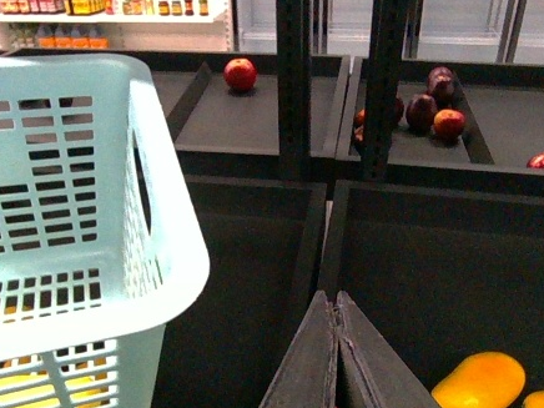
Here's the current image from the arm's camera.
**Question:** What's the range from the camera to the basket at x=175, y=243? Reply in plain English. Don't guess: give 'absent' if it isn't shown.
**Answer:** 24.0 centimeters or so.

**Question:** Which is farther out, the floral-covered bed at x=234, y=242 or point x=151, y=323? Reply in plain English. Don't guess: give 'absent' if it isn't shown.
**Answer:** absent

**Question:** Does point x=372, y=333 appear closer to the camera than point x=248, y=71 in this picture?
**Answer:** yep

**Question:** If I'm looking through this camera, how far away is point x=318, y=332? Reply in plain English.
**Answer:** Estimated at 8.7 centimeters.

